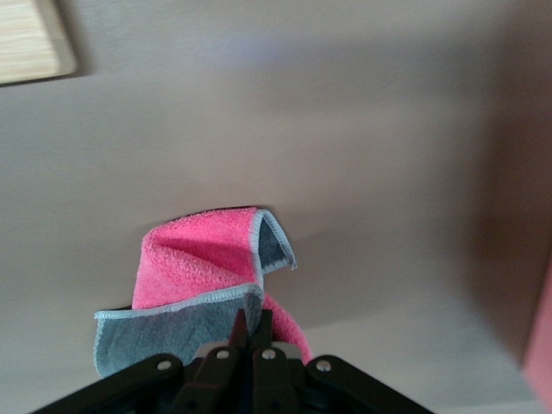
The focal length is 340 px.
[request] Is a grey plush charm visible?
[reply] No.
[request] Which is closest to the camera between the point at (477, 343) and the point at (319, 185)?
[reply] point at (319, 185)
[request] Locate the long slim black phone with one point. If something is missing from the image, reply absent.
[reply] absent
